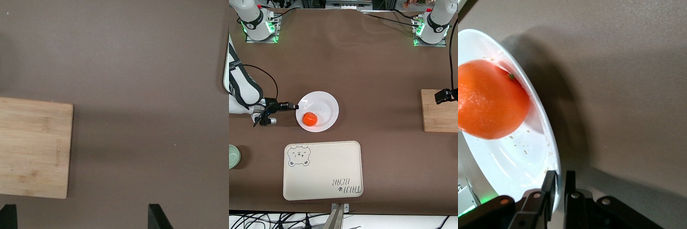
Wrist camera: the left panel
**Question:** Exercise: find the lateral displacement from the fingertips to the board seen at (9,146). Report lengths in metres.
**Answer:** 0.194 metres to the left, roughly.

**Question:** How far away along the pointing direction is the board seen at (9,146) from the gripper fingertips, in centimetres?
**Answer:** It's 35.0 centimetres.

